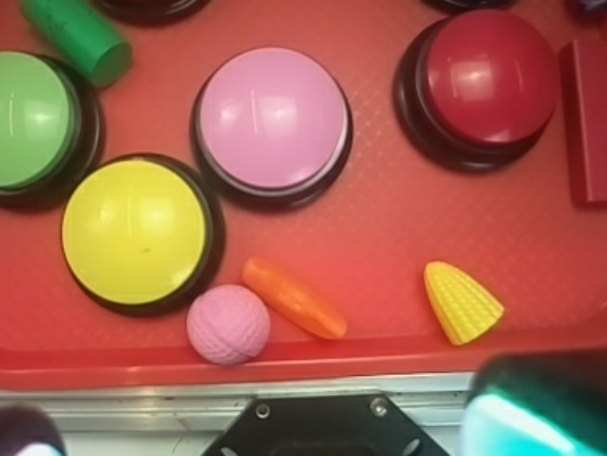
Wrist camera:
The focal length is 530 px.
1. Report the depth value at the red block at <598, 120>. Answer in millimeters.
290 mm.
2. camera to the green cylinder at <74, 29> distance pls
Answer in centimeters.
25.7 cm.
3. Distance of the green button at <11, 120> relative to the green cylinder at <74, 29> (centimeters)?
5.5 cm.
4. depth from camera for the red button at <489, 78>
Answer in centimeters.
26.7 cm.
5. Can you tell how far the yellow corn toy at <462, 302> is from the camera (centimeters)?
27.3 cm.
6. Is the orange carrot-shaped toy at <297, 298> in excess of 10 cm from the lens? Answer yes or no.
Yes.
